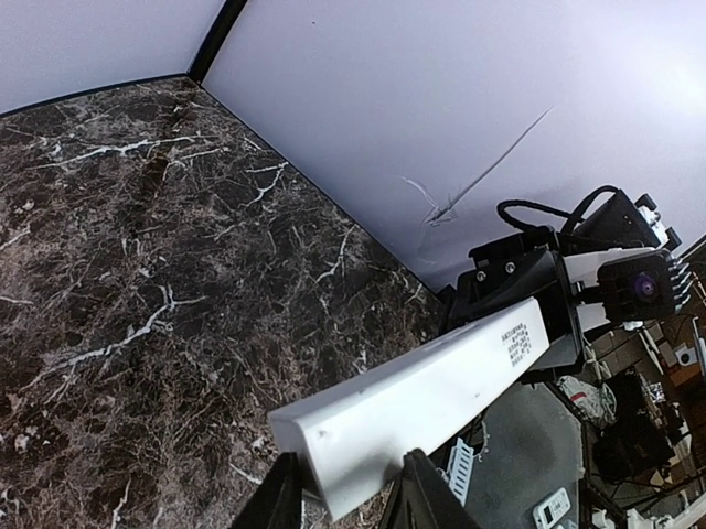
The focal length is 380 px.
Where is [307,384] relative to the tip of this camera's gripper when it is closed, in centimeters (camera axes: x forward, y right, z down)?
(33.2, -4.5, 8.3)

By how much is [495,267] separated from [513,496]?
49.6 centimetres

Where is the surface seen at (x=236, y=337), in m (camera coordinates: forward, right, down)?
(0.404, -0.119, 0.080)

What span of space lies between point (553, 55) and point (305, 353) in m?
0.613

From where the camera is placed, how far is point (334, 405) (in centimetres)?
9.0

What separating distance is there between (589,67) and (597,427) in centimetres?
341.5

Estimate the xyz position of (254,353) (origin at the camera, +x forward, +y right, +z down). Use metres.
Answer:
(0.406, -0.100, 0.097)

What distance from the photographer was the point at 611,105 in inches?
19.68

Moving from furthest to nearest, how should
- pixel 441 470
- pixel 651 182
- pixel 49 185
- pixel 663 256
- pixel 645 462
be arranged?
pixel 645 462
pixel 651 182
pixel 441 470
pixel 49 185
pixel 663 256

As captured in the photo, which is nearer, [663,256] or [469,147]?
[663,256]

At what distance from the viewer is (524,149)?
60.0cm

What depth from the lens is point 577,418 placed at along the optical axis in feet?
2.637

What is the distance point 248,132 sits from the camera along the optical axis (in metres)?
0.676

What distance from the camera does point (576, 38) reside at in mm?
471

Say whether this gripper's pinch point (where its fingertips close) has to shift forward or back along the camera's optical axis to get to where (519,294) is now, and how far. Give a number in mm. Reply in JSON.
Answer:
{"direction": "forward", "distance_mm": 100}

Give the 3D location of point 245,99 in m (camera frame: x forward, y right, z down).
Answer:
(0.741, -0.211, -0.356)

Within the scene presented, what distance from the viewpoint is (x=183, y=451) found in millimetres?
293

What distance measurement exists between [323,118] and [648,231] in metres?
0.617

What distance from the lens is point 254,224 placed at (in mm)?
534

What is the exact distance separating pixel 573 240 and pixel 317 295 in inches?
13.64

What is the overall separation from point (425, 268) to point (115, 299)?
0.603 meters

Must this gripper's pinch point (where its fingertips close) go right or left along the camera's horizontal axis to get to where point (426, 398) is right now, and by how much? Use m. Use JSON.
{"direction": "right", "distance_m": 0.022}

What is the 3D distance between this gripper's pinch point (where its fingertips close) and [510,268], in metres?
0.165

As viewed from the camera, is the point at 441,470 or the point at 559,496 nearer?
the point at 441,470

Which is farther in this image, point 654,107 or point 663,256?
point 654,107

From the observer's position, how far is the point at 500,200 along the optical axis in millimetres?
661

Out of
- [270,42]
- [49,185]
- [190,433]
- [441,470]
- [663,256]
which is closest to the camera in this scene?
[663,256]
